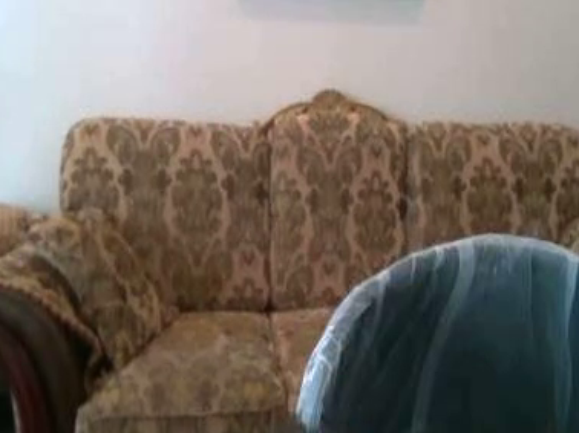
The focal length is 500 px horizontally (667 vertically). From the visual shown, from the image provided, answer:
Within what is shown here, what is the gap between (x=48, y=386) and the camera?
3.984ft

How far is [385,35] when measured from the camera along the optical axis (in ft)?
7.142

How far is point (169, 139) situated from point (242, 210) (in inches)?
12.79

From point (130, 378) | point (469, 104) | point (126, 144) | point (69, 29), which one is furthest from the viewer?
point (469, 104)

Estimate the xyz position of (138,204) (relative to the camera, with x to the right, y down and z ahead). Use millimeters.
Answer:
(-538, -32, 1769)

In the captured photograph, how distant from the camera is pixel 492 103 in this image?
2.257 metres

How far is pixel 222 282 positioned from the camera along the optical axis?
1788 mm

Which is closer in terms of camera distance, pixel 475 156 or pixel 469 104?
pixel 475 156

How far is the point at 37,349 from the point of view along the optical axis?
1208 mm

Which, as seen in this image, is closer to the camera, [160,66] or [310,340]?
[310,340]

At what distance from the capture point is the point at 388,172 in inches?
75.55

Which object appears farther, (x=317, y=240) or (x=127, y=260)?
(x=317, y=240)

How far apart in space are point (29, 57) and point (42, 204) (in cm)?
43.7

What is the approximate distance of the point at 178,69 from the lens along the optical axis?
2075 mm

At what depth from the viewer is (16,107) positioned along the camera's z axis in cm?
200.3

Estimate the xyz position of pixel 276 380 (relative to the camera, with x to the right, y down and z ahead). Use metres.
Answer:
(-0.037, 0.333, 1.330)

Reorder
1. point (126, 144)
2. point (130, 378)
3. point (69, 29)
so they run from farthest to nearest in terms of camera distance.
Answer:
point (69, 29) > point (126, 144) > point (130, 378)

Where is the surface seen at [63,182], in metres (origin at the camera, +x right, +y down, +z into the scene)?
(-0.803, -0.089, 1.763)

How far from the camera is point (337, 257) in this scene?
1.855m

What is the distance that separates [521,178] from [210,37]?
1301 millimetres

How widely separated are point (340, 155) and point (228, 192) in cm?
43.1

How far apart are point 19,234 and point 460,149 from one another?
160.7 centimetres

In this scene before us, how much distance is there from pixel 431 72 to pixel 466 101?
0.190 meters
